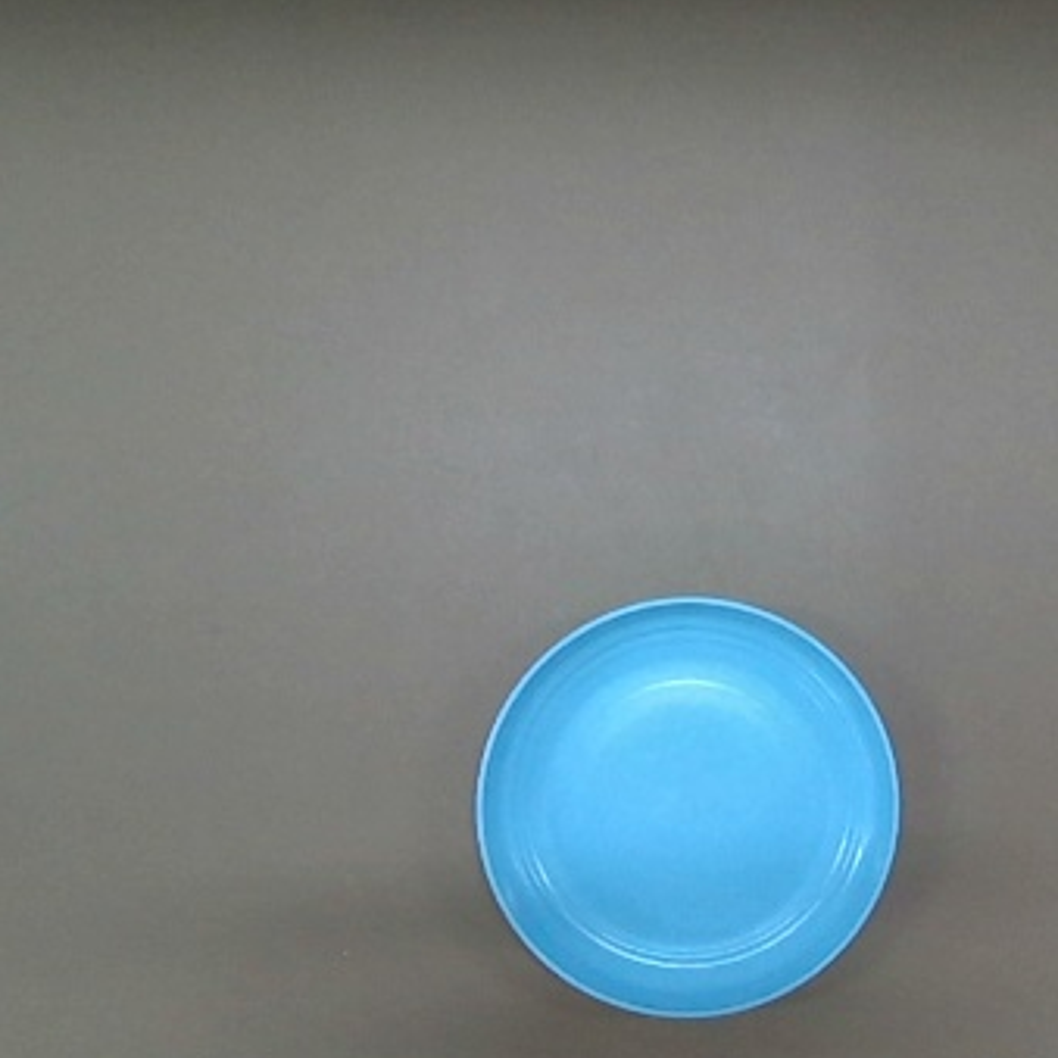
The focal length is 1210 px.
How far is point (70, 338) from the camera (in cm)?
57.0
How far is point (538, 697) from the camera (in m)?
0.571
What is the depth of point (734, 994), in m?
0.572
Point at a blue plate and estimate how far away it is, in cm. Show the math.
Position in the image: (685, 803)
Edges: (479, 808), (897, 808)
Apparent span = 897 - 479 = 418 px
Real span ≈ 19.7 cm
Depth = focal length × real span / apparent span = 1210 × 19.7 / 418 = 57.0 cm
